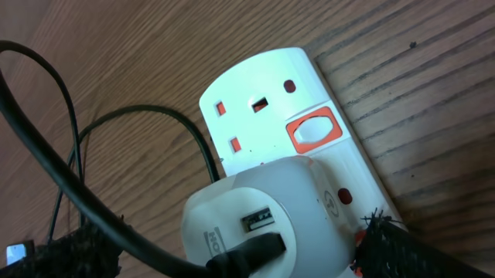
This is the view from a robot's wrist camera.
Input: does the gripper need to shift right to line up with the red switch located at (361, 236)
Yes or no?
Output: yes
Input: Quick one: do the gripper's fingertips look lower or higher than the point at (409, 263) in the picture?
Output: higher
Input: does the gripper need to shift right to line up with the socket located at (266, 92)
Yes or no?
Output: yes
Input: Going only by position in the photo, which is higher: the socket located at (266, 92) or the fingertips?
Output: the socket located at (266, 92)
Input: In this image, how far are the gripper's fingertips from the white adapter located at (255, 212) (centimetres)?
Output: 1.1 cm
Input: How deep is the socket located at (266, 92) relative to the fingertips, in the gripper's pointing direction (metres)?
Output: 0.051 m
